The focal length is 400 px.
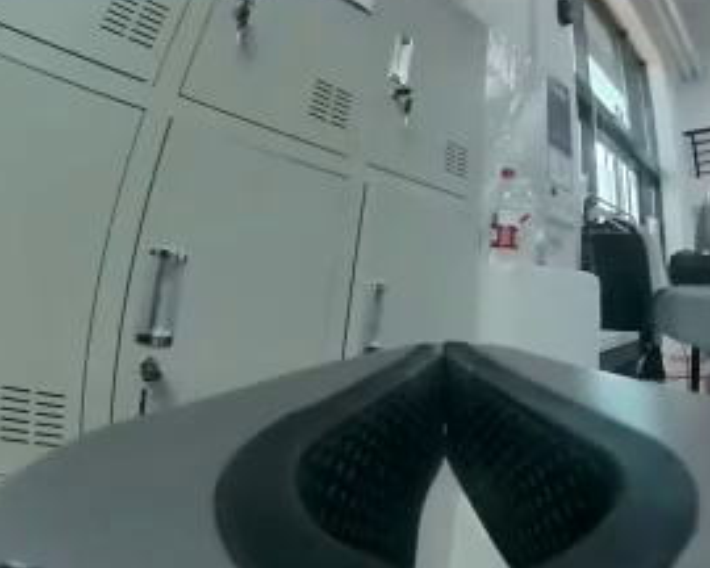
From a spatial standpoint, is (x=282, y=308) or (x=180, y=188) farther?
(x=282, y=308)

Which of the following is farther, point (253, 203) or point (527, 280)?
point (527, 280)

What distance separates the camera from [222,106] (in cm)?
46.4

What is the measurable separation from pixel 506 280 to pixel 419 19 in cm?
54.7

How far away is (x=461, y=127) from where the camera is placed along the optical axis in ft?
2.373

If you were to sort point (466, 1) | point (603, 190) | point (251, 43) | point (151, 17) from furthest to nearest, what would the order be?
point (603, 190), point (466, 1), point (251, 43), point (151, 17)

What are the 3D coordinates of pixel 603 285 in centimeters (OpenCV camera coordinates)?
(133.5, 7.2, 194.0)

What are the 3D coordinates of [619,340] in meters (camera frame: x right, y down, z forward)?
(0.997, 0.276, 1.371)

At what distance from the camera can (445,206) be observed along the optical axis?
0.705 m

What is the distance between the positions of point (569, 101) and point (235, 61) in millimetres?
2197

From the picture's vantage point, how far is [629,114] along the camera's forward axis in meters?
3.785

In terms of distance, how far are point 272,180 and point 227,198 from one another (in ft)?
0.213

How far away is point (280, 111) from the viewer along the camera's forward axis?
0.509 metres

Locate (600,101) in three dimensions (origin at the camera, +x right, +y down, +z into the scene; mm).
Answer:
(2245, -1594, 2901)

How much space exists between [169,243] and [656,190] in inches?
229.16

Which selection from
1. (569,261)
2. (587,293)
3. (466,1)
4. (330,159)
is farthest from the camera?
(569,261)

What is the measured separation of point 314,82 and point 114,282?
1.205 ft

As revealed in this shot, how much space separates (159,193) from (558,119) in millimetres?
2095

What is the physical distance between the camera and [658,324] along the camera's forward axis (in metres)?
0.152

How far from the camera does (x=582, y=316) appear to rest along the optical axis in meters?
0.942

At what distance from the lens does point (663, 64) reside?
13.787 feet

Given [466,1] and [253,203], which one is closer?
[253,203]

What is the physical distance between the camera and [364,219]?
60.3 centimetres
